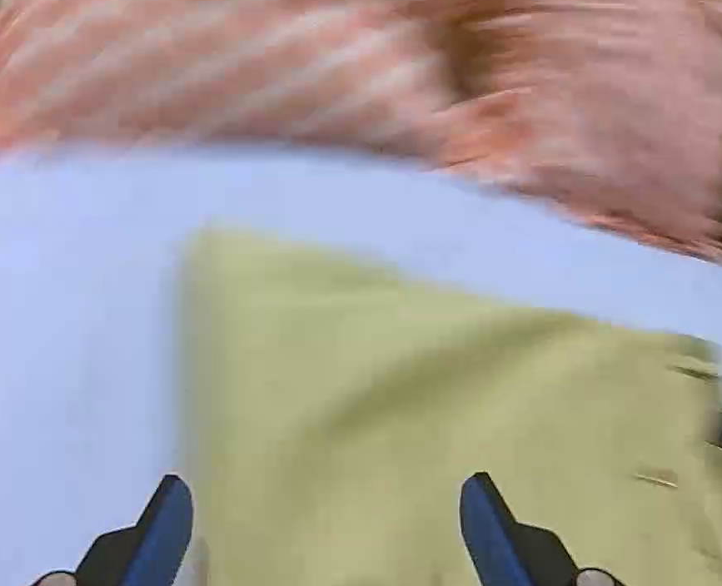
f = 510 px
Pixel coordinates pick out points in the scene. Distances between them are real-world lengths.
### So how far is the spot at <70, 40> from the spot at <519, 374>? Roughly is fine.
Just about 371 mm.

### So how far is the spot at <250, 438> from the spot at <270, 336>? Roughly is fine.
Just about 50 mm.

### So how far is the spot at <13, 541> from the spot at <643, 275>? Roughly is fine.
Just about 543 mm.

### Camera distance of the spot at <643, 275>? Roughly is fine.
Maybe 470 mm.

